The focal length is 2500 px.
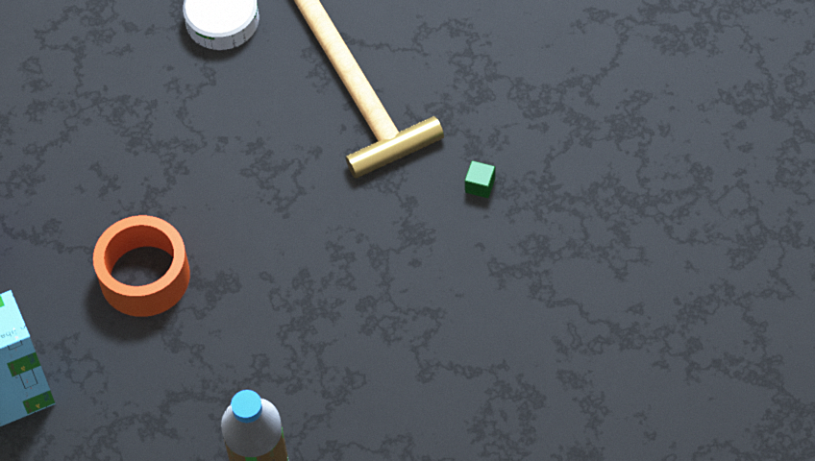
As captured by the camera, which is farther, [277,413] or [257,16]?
[257,16]

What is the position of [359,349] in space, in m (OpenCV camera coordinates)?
(-0.051, 0.127, 2.682)

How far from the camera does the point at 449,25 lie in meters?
2.88

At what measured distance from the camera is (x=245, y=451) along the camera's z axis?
2513mm

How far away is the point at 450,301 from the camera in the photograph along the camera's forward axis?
270.6 cm

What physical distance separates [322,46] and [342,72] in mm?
47

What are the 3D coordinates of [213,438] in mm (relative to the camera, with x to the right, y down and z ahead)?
(-204, 220, 2637)

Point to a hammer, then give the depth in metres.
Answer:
[366,101], 2.806 metres

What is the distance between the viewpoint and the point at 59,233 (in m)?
2.77

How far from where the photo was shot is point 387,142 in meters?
2.78

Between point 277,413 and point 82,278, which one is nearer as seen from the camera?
point 277,413

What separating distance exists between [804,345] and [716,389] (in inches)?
4.29

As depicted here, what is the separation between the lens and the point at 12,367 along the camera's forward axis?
8.404 ft

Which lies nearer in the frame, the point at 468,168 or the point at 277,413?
the point at 277,413

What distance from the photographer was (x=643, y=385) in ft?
8.68

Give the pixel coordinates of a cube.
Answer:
(480, 179)

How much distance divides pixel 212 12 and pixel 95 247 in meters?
0.33

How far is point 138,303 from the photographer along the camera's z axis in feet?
8.81

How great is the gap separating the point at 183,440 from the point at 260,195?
30.6 centimetres
